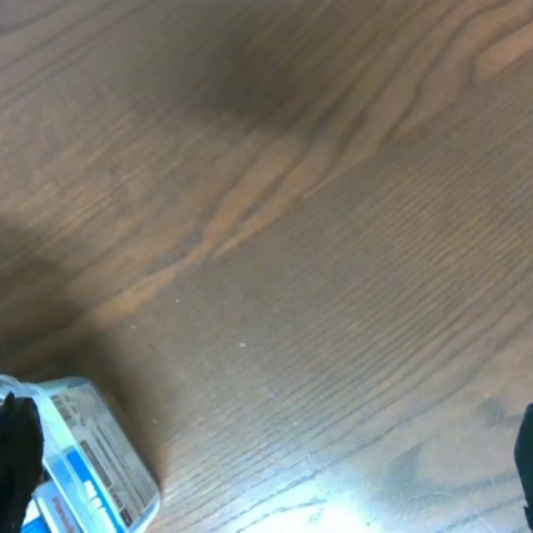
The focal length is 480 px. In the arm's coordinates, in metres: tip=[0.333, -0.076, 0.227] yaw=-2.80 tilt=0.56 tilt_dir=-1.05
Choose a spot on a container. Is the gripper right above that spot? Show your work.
Container: pixel (96, 495)
Spot straight below the gripper: (318, 357)
Offset right in the image ≈ -0.123 m
Offset up in the image ≈ -0.075 m
Image right, in the arm's axes = (cos(yaw), sin(yaw)) = (cos(-2.80), sin(-2.80)) = (-0.942, -0.335)
Image up, in the arm's axes = (-sin(yaw), cos(yaw)) = (0.335, -0.942)
Move = offset right × image right + offset up × image up = -0.123 × (-0.942, -0.335) + (-0.075) × (0.335, -0.942) = (0.091, 0.112) m
Target = tip + move = (0.333, -0.076) + (0.091, 0.112) = (0.424, 0.036) m
Distance to move = √(0.091² + 0.112²) = 0.144 m
Lined up (within 0.02 m)? 0.144 ≥ 0.02, so no
